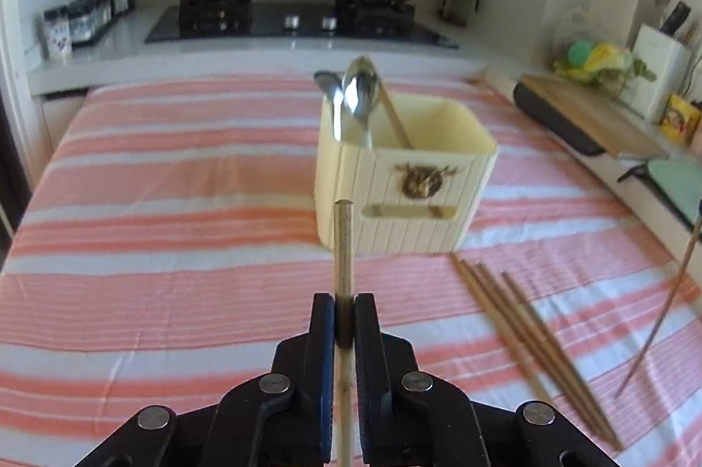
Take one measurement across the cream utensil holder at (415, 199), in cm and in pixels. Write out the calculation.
True size ≈ 17.5 cm
Opposite edges: (406, 94), (406, 253)
Size in pixels = 253 - 94 = 159 px
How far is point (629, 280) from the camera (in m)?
0.405
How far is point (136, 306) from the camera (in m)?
0.307
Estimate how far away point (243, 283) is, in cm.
34.7
